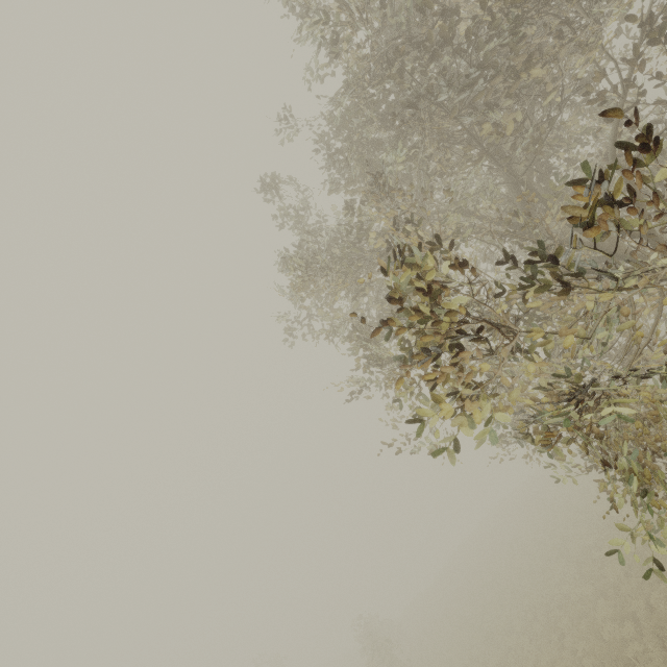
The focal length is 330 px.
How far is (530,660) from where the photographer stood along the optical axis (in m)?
13.0

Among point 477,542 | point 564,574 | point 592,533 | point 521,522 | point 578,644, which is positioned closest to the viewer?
point 578,644

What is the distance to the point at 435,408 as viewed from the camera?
4.42 meters

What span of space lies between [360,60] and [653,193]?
4707mm

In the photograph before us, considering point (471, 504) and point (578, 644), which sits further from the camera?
point (471, 504)

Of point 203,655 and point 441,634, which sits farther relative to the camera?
point 203,655

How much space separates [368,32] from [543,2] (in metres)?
2.72

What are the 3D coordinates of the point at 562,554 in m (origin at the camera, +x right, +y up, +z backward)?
(12.38, -11.98, -18.05)

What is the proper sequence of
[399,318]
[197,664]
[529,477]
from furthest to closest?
[197,664]
[529,477]
[399,318]

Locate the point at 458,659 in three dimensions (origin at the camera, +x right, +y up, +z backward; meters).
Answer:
(6.57, -17.18, -17.59)

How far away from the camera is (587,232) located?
6.93 ft

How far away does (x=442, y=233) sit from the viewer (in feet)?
15.6

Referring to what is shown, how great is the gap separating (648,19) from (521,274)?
7.68 meters

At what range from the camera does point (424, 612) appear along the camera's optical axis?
3083 cm

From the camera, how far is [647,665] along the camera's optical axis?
28.5ft

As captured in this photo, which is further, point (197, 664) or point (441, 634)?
point (197, 664)

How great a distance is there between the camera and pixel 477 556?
32281 millimetres

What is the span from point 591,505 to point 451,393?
2490 centimetres
